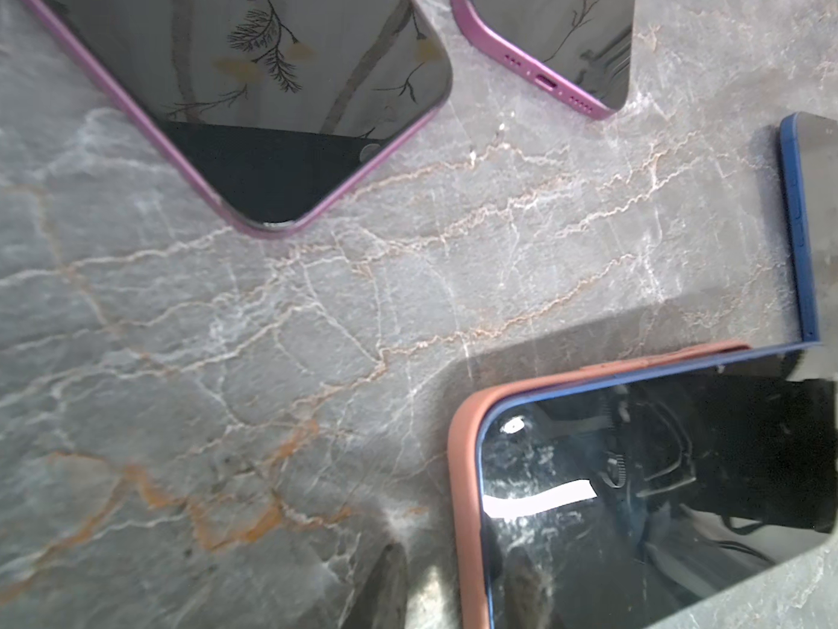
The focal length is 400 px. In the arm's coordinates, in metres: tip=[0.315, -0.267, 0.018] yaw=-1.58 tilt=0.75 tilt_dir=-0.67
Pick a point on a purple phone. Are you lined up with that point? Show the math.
Purple phone: pixel (552, 25)
Spot straight below the gripper: (427, 550)
Gap right in the image ≈ 0.039 m
Gap up in the image ≈ 0.146 m
Image right, in the arm's axes = (cos(yaw), sin(yaw)) = (cos(-1.58), sin(-1.58)) = (-0.009, -1.000)
Image up, in the arm's axes = (-sin(yaw), cos(yaw)) = (1.000, -0.009)
Move = gap right × image right + gap up × image up = 0.039 × (-0.009, -1.000) + 0.146 × (1.000, -0.009) = (0.146, -0.040) m
Goal = tip + move = (0.315, -0.267) + (0.146, -0.040) = (0.461, -0.307) m
Length of the move = √(0.146² + (-0.040)²) = 0.151 m
Lined up (within 0.02 m)? 0.151 ≥ 0.02, so no
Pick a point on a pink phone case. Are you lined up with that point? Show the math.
Pink phone case: pixel (62, 32)
Spot straight below the gripper: (427, 550)
Gap right in the image ≈ -0.075 m
Gap up in the image ≈ 0.096 m
Image right, in the arm's axes = (cos(yaw), sin(yaw)) = (cos(-1.58), sin(-1.58)) = (-0.009, -1.000)
Image up, in the arm's axes = (-sin(yaw), cos(yaw)) = (1.000, -0.009)
Move = gap right × image right + gap up × image up = -0.075 × (-0.009, -1.000) + 0.096 × (1.000, -0.009) = (0.097, 0.074) m
Goal = tip + move = (0.315, -0.267) + (0.097, 0.074) = (0.412, -0.193) m
Length of the move = √(0.097² + 0.074²) = 0.122 m
Lined up (within 0.02 m)? 0.122 ≥ 0.02, so no
